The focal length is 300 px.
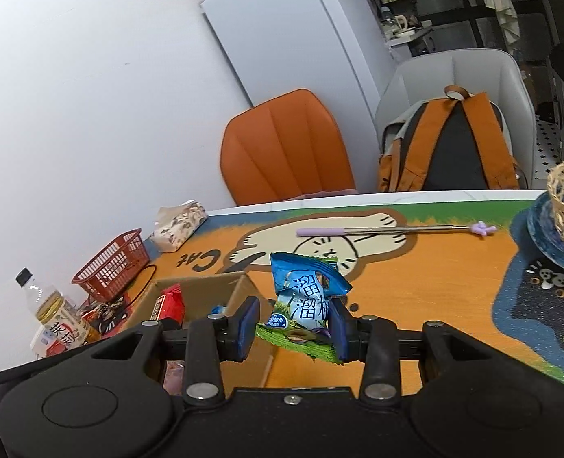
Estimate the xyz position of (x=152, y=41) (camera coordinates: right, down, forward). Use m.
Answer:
(-0.481, -0.685, 0.886)

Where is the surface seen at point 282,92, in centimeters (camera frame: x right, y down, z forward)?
(0.0, -53.5, 111.3)

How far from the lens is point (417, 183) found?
2.072 feet

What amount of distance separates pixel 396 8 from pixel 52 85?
2825 mm

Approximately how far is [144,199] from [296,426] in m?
0.988

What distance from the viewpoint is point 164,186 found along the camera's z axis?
3.192ft

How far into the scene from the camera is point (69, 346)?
1.273 ft

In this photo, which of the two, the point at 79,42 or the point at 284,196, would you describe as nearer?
the point at 79,42

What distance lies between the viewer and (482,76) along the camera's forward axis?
0.557 meters

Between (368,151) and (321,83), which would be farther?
(368,151)

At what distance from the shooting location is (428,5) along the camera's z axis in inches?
81.33

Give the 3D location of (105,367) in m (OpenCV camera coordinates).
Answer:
(-0.042, 0.033, 0.058)

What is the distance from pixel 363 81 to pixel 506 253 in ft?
2.783

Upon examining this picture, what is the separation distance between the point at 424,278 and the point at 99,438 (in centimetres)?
34.6

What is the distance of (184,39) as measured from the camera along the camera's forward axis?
0.983 meters

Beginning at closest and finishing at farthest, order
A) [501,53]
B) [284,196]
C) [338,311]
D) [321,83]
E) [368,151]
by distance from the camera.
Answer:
1. [338,311]
2. [501,53]
3. [321,83]
4. [368,151]
5. [284,196]

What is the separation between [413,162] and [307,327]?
24.83 inches

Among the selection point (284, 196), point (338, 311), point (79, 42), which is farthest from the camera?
point (284, 196)

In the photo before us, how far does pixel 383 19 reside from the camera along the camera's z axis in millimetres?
1661

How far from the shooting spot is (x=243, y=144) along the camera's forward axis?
1.133 metres

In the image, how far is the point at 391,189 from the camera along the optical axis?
69.2 cm

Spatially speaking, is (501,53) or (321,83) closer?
(501,53)

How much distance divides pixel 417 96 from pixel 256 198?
0.690 metres
